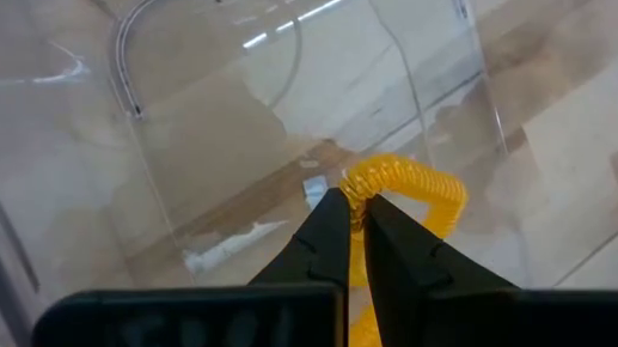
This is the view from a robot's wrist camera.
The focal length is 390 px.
Operator: Say the move that gets the fingers lined up with the orange spring keychain @ (409, 182).
Robot: 0.014 m right / 0.006 m up
Operator: What's the distance from my viewpoint to the orange spring keychain @ (409, 182)?
Robot: 0.111 m
